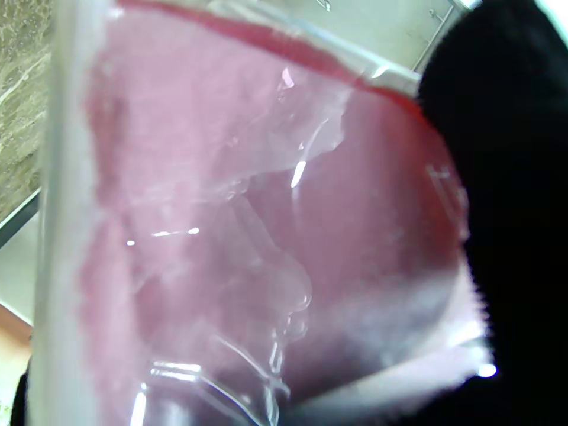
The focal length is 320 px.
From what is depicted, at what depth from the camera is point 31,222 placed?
0.441m

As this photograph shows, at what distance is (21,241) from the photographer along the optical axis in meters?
0.433

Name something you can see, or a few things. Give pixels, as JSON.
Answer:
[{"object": "bottle", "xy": [252, 225]}]

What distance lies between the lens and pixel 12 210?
0.366 m

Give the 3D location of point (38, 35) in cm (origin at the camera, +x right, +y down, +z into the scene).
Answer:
(-16.4, -11.9, 19.3)

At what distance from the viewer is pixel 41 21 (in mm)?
187

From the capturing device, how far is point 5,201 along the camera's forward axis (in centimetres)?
32.6

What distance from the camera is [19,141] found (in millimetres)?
265

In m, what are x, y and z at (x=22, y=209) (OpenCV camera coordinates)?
(-0.353, -0.004, 0.389)

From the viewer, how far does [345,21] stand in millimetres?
838

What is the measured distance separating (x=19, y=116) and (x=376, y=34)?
34.11 inches

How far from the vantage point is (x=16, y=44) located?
0.181 meters
